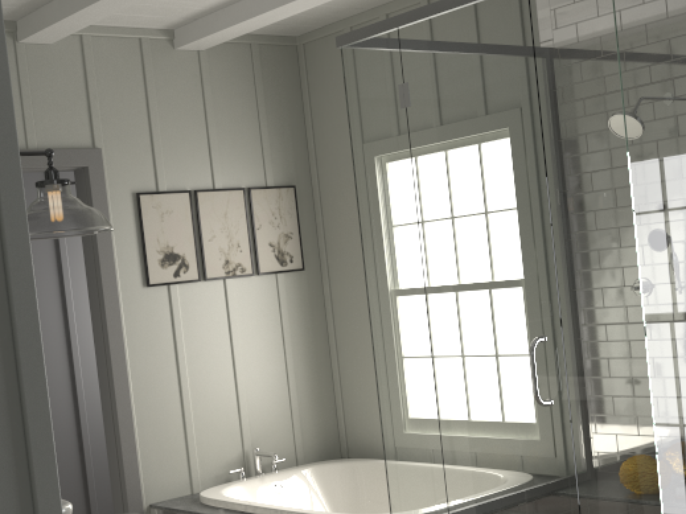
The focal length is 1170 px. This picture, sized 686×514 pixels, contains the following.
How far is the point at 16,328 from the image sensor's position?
2.26m

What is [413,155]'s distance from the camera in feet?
13.6

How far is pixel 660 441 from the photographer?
3472mm

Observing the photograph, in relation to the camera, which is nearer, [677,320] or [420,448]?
[677,320]

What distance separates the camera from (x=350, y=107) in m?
4.37

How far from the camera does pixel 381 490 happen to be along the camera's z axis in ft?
19.1

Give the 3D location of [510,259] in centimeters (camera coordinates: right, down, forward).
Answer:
(55, 1, 384)

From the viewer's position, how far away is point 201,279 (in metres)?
5.90

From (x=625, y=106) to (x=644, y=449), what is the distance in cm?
102

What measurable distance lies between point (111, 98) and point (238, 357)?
4.75 ft

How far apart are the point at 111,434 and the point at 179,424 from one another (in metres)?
0.36

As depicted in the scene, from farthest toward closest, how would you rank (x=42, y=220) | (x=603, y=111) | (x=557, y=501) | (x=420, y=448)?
(x=420, y=448), (x=557, y=501), (x=603, y=111), (x=42, y=220)

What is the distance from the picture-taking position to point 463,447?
13.3 ft

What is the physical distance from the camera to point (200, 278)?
5877 millimetres

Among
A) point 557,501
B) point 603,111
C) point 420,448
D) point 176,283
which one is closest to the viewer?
point 603,111

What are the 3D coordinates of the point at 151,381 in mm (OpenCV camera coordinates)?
(-937, 608, 5661)

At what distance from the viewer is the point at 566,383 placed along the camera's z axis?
370cm

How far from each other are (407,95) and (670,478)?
1.58 metres

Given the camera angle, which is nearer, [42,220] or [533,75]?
[42,220]

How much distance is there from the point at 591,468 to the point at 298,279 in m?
2.90

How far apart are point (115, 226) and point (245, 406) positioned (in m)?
1.16

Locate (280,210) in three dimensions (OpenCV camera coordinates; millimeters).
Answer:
(-332, -245, 6252)

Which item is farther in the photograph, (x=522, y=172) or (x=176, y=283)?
(x=176, y=283)
